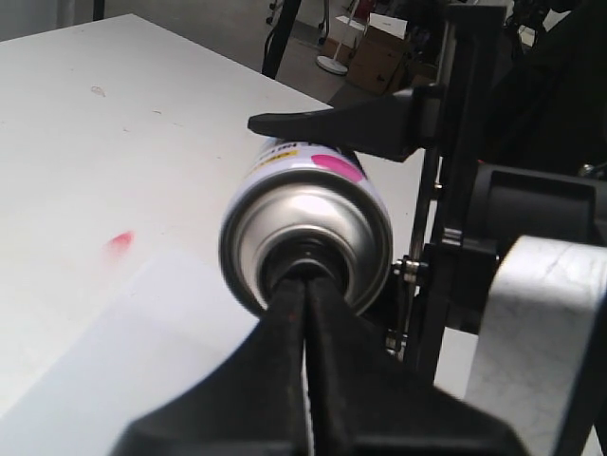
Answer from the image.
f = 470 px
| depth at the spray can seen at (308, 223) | 0.141 meters. |
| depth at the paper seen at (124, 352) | 0.298 meters. |
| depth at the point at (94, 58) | 0.610 meters. |
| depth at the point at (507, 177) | 0.167 meters. |
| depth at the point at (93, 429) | 0.256 meters. |
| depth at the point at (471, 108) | 0.164 meters. |
